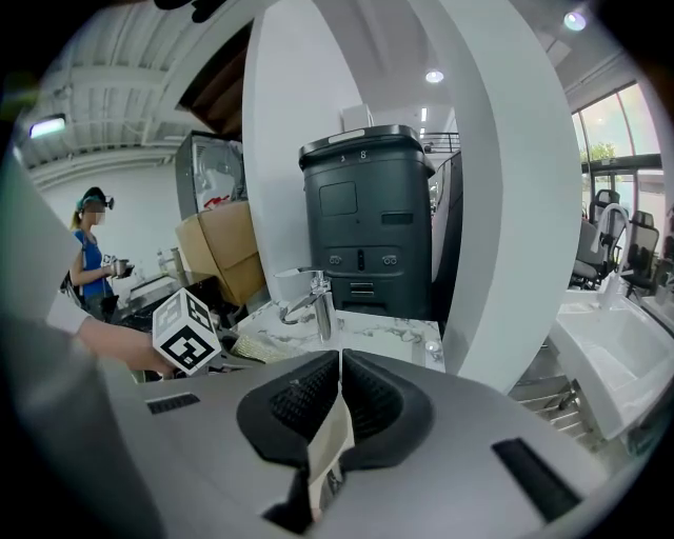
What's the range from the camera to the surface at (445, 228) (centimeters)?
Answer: Roughly 82.3 cm from the viewpoint.
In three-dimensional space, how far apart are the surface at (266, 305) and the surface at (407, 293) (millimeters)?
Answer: That's roughly 545 mm.
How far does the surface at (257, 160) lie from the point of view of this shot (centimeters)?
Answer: 60.3 cm, roughly.
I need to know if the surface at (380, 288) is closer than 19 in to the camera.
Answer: no
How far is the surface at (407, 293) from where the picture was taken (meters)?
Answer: About 0.651 m from the camera.
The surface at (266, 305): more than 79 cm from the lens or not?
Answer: no
